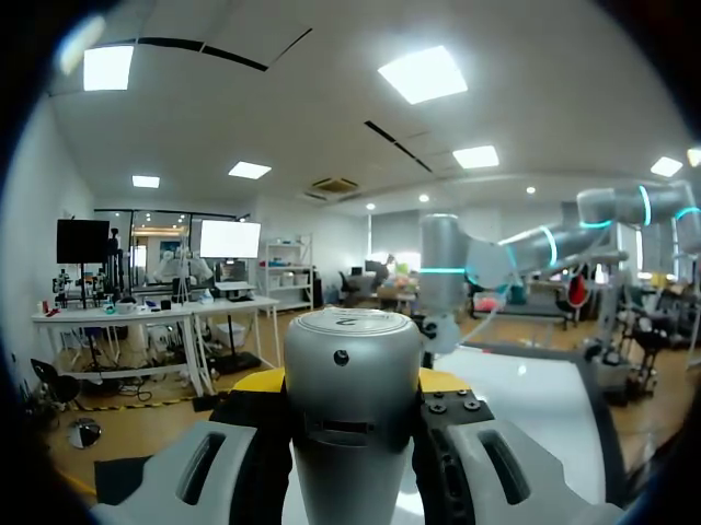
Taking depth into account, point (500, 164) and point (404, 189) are 6 ft apart.
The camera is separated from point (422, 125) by 7 ft.
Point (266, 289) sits 14 ft from the camera.
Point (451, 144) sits 8 ft from the camera.
